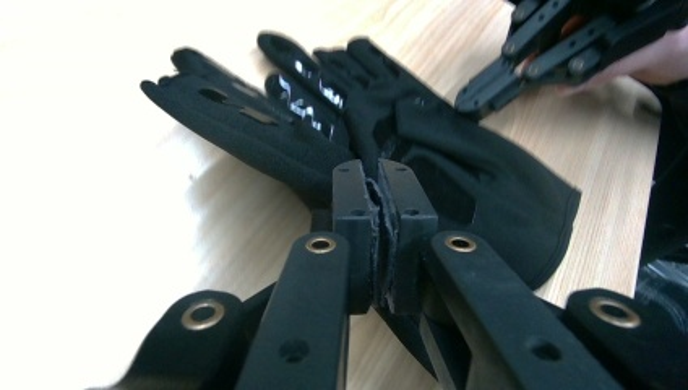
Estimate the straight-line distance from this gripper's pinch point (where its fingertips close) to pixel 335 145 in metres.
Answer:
0.080

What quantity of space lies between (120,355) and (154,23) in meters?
0.205

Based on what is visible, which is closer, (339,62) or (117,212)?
(117,212)

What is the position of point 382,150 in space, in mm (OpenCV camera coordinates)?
(22, -26, 202)

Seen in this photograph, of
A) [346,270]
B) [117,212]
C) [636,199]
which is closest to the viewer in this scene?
[346,270]

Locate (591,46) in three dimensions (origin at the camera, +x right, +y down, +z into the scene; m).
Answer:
(0.126, -0.076, 0.178)

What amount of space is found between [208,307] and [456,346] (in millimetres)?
48

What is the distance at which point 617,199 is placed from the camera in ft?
0.833

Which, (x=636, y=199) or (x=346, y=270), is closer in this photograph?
(x=346, y=270)

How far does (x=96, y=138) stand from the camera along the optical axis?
0.178 meters

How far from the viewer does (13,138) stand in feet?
0.550

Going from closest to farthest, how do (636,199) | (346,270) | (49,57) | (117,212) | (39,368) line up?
(346,270) → (39,368) → (117,212) → (49,57) → (636,199)

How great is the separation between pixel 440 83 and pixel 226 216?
0.629 feet

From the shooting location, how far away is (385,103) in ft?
0.729

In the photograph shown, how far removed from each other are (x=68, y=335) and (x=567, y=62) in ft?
0.846

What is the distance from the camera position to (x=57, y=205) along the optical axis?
15.6 cm

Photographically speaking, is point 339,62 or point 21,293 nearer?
point 21,293

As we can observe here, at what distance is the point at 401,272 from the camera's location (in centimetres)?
8.6

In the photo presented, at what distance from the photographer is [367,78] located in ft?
0.762

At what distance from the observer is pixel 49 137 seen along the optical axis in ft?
0.565

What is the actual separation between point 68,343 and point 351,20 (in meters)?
0.276

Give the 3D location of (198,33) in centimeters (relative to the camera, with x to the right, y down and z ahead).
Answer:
(-9.8, -10.9, 23.7)

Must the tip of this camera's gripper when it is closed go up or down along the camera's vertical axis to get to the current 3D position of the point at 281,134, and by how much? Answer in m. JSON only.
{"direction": "up", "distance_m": 0.031}

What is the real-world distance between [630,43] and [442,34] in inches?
6.39

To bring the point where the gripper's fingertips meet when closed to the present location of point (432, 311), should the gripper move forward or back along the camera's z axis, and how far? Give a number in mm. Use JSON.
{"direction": "back", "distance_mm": 34}

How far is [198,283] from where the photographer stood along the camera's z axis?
0.507 feet

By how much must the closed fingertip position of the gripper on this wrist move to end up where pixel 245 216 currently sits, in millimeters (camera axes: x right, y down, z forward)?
(-59, 9, 64)
